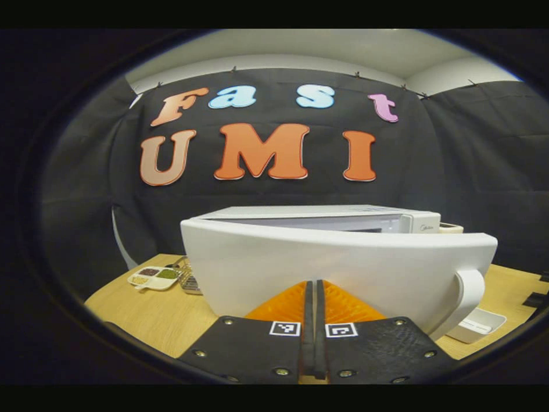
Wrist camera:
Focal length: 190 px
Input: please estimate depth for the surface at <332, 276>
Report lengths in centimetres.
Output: about 15.0 cm
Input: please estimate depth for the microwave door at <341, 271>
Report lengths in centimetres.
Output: about 14.5 cm
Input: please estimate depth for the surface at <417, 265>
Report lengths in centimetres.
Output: about 11.3 cm
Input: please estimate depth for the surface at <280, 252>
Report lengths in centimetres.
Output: about 16.9 cm
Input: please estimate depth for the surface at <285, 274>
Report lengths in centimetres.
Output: about 17.3 cm
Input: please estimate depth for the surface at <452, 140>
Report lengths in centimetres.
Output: about 62.1 cm
